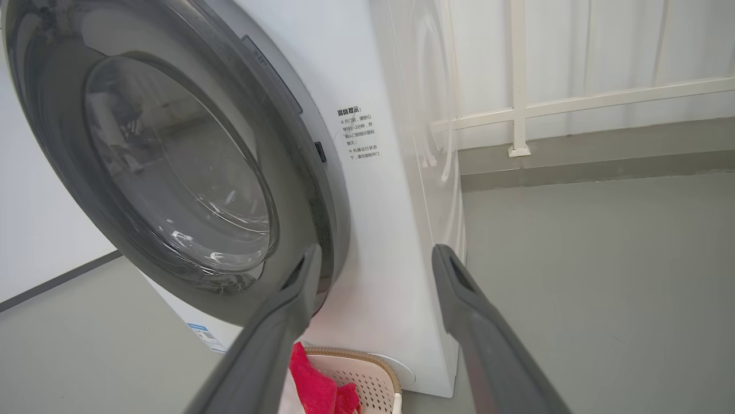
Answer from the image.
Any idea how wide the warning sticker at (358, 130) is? About 3.2cm
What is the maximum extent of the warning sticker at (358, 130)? About 4.7cm
